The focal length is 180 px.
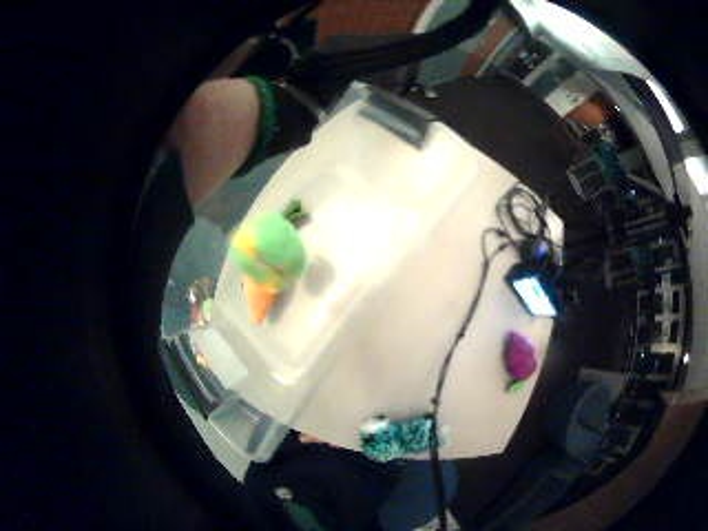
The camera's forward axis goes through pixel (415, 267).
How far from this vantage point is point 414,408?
0.276 metres

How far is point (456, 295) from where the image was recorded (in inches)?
13.05

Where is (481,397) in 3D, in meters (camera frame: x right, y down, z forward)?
(0.142, 0.277, 0.306)

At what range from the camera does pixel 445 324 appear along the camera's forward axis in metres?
0.316

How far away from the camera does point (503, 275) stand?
14.06 inches

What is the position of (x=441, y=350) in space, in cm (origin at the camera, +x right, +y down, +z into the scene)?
(4.7, 15.0, 30.3)

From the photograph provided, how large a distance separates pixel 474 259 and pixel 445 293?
91mm

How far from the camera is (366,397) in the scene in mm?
265

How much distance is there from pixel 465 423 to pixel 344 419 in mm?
255

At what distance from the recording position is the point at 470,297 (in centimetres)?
33.4

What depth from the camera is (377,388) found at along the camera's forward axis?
0.273 m

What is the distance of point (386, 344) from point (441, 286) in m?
0.143

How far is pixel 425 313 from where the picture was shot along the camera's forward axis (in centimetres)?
31.5

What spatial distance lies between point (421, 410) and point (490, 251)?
35.4 centimetres

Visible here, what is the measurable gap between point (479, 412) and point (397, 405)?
18.8 cm

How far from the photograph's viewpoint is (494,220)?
381 mm

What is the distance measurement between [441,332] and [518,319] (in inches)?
7.25

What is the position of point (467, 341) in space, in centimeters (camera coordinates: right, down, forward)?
(10.1, 14.2, 32.0)
